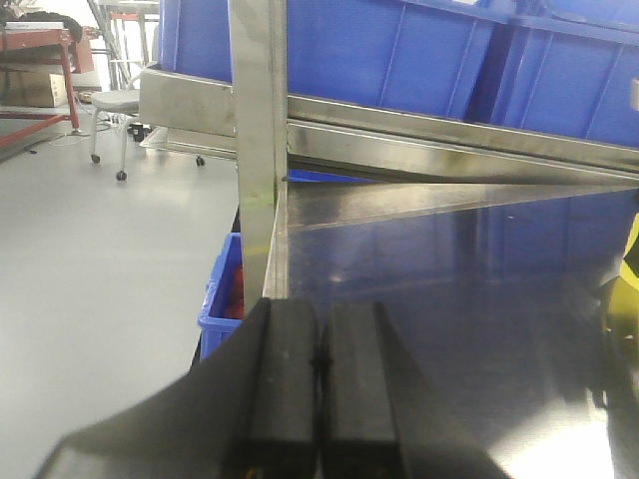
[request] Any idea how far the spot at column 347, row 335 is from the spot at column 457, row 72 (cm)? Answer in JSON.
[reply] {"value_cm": 66.9}
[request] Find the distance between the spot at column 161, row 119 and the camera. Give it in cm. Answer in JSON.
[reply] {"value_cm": 69.9}
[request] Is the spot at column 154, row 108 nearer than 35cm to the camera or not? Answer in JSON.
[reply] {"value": false}
